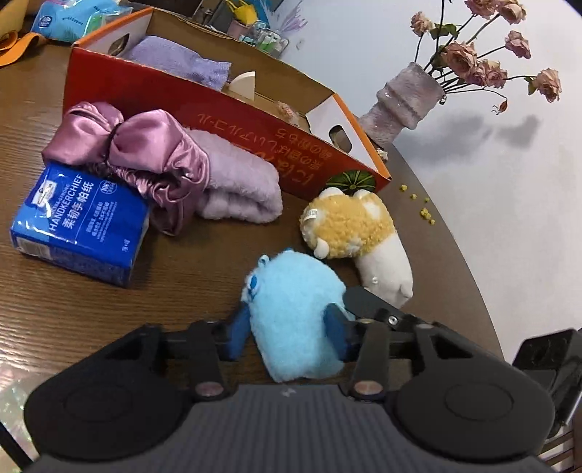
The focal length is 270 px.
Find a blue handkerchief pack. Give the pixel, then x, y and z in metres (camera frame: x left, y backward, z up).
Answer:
[80, 226], at (0.105, -0.107, 0.008)

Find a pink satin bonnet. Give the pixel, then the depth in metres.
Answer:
(139,146), 0.120 metres

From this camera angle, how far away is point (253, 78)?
1.112 ft

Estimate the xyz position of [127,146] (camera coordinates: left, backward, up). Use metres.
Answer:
(0.087, -0.120, 0.052)

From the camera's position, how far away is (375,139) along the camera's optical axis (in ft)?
2.117

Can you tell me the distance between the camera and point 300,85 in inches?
15.13

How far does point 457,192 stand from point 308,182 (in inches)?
23.78

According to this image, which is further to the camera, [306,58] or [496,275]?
[306,58]

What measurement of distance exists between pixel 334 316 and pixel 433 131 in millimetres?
839

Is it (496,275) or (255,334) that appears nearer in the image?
(255,334)

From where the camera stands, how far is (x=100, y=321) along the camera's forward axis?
0.370ft

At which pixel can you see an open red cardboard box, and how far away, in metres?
(254, 121), 0.196 metres

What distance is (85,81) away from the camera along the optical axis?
127mm

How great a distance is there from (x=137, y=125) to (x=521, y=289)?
29.72 inches

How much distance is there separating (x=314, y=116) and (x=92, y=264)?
0.405m

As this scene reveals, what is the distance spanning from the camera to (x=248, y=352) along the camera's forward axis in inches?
5.90

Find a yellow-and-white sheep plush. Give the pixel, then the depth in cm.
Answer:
[349,226], 21.4 cm

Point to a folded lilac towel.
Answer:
(236, 181)

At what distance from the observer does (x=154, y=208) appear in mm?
151

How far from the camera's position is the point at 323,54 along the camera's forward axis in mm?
1288

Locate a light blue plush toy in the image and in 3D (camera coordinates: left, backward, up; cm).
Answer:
(291,290), at (-0.1, -15.1, -2.7)

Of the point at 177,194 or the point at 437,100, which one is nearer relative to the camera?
the point at 177,194

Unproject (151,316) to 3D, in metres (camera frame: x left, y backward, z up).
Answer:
(0.077, -0.132, -0.041)
